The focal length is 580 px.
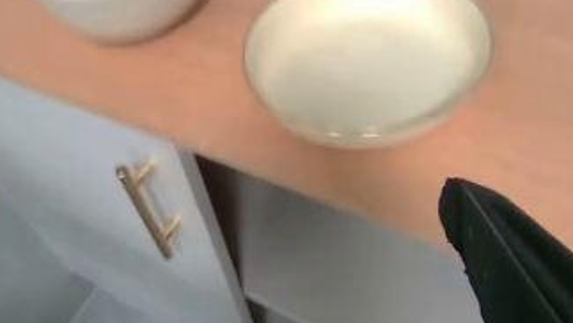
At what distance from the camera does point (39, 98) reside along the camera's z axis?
0.460 meters

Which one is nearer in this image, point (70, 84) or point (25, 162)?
point (70, 84)

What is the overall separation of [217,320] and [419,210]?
523mm

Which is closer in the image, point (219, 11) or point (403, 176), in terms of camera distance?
point (403, 176)

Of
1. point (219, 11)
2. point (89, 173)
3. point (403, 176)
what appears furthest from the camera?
point (89, 173)

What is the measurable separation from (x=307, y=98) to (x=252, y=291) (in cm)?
37.1

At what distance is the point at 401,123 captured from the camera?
338 millimetres

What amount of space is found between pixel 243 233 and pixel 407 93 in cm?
40.3

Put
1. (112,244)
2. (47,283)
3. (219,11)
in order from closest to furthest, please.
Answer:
(219,11) → (112,244) → (47,283)

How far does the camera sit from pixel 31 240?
931 millimetres

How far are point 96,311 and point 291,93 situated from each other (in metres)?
0.913

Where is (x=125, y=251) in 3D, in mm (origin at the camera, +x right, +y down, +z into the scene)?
(-209, 116, 726)

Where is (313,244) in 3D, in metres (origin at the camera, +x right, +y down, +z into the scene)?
(0.030, 0.101, 0.715)

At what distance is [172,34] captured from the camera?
1.370 ft

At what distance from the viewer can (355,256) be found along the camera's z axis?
70.2 centimetres

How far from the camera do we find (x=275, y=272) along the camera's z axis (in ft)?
2.278

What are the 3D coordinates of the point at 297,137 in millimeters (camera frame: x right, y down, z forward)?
(5, -14, 351)

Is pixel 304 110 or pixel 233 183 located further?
pixel 233 183

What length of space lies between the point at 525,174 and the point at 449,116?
49 mm

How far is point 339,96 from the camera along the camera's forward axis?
368 mm

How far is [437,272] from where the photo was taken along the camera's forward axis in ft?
2.240

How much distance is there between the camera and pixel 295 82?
0.378 m

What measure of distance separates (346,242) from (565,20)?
0.376 metres
